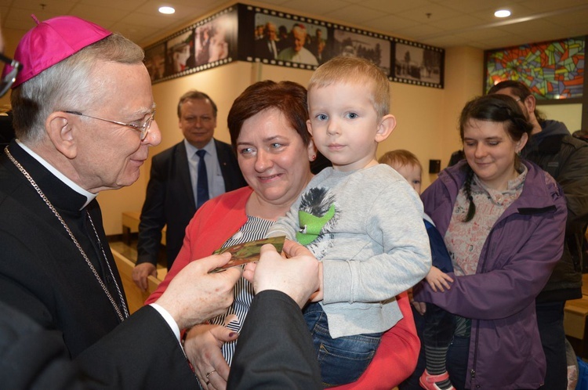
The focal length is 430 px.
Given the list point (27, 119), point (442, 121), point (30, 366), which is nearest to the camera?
point (30, 366)

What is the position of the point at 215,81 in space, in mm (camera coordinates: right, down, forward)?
(-1269, -1837, 6887)

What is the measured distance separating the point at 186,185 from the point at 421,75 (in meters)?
6.53

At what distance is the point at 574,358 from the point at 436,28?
6.50 m

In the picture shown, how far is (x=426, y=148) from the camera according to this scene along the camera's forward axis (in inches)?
359

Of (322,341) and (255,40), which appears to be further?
(255,40)

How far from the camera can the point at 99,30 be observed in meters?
1.40

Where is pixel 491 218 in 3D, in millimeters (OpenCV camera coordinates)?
(1042, 126, 2252)

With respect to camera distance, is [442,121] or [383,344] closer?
[383,344]

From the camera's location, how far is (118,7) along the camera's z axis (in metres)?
6.74

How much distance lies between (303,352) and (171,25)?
804 centimetres

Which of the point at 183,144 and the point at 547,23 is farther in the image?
the point at 547,23

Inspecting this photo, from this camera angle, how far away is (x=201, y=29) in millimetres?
7176

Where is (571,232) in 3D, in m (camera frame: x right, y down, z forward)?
(1.62, 0.22, 2.49)

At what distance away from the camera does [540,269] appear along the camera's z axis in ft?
6.74

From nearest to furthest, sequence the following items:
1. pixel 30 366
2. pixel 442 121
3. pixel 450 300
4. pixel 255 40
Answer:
pixel 30 366
pixel 450 300
pixel 255 40
pixel 442 121

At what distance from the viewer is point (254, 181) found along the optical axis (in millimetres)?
1872

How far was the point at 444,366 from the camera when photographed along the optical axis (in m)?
2.21

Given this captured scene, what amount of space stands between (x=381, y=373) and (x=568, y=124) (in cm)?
864

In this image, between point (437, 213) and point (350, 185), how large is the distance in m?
1.16

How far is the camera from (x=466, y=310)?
6.76 feet

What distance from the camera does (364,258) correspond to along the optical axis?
4.56ft

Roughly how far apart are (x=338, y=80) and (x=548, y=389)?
6.90 ft
